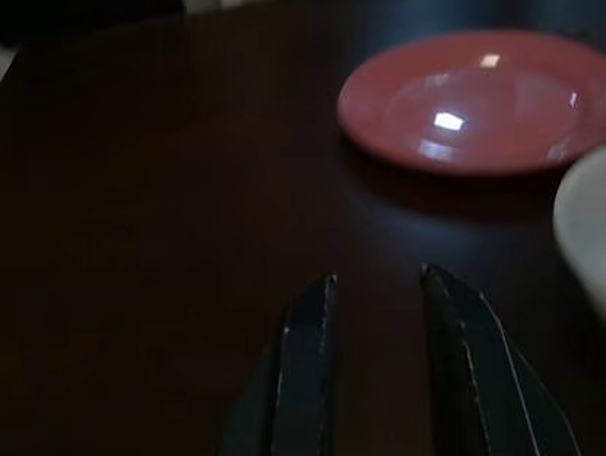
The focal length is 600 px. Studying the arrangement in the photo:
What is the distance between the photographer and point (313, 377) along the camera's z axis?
7.7 cm

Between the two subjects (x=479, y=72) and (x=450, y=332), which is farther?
(x=479, y=72)

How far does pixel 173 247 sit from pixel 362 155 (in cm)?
14.3

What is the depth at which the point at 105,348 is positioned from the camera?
0.31 meters

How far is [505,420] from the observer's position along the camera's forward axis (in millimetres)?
70

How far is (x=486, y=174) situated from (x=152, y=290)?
21.1cm

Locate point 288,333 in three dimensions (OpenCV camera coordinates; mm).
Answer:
(-2, 15, 84)

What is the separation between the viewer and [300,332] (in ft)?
0.28

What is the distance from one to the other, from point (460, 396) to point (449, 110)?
386mm

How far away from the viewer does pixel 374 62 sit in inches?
18.88

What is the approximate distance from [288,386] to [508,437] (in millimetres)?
27

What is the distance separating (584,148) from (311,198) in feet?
0.56

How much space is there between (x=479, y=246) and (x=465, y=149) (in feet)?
0.31

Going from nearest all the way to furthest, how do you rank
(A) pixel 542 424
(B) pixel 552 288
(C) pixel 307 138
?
(A) pixel 542 424 < (B) pixel 552 288 < (C) pixel 307 138

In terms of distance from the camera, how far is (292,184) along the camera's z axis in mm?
397

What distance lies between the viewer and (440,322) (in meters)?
0.09

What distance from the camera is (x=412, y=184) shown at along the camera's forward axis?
37.5 cm

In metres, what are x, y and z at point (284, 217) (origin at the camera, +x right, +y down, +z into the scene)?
(-0.012, -0.007, 0.373)

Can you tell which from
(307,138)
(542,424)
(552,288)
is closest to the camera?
(542,424)

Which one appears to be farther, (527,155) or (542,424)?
(527,155)

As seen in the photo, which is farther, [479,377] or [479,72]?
[479,72]

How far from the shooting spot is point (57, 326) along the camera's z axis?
33.3 cm

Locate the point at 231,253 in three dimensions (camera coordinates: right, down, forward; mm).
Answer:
(-42, 15, 355)
